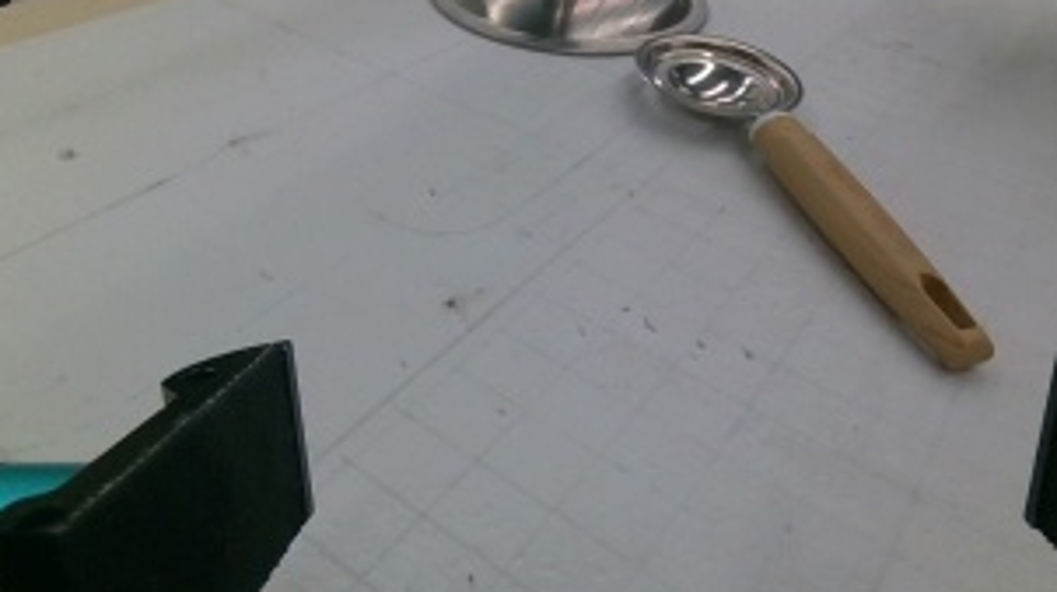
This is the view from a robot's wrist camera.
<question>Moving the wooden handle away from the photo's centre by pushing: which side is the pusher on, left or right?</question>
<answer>Left.</answer>
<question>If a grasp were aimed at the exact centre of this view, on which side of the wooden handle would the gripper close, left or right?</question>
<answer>Left.</answer>
